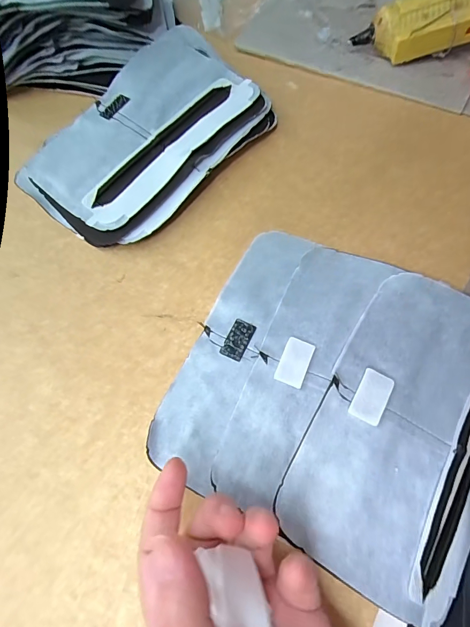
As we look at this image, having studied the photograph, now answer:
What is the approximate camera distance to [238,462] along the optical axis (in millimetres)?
227

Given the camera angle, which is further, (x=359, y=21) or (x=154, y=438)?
(x=359, y=21)

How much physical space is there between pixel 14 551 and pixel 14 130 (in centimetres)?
36.7

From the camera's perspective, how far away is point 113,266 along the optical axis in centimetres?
29.1

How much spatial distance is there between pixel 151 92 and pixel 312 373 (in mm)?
286

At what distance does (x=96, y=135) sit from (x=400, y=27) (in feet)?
0.97

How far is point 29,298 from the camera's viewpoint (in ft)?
0.92

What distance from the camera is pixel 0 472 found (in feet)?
0.76

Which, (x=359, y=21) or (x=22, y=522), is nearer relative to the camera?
(x=22, y=522)

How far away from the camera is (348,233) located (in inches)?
11.49

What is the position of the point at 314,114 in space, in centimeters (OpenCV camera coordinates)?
(7.4, -18.6, 34.3)

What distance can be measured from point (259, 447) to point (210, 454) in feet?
0.10

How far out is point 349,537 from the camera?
20.4cm

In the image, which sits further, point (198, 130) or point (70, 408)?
point (198, 130)

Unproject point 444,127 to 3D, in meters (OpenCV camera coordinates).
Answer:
(0.188, -0.167, 0.329)

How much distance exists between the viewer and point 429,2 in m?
0.33

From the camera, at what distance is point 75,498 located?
8.79 inches

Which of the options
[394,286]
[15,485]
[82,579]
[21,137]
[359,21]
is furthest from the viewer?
[359,21]

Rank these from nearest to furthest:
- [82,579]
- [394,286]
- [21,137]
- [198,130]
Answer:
1. [82,579]
2. [394,286]
3. [198,130]
4. [21,137]

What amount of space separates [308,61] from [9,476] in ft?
1.45

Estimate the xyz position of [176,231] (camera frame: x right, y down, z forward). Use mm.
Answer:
(-48, -68, 302)

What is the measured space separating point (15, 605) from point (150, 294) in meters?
0.20

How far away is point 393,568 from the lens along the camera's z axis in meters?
0.20
